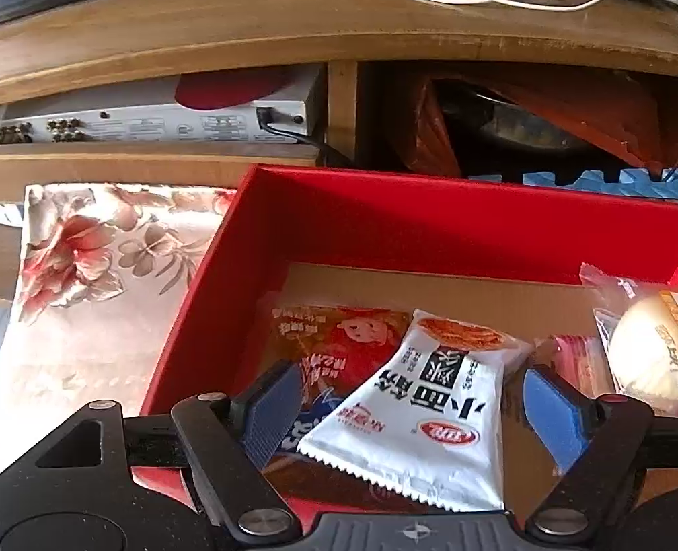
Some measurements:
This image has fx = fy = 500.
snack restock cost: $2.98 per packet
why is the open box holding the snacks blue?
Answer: It isn't blue, the box holding the snacks is red.
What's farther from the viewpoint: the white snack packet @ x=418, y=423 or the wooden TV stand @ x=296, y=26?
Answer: wooden TV stand
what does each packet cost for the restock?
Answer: Each packet costs $2.98.
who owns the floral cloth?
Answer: can't tell from the photo
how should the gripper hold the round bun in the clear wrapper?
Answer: gently, so it doesn't get squashed
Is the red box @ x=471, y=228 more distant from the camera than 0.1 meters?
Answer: yes
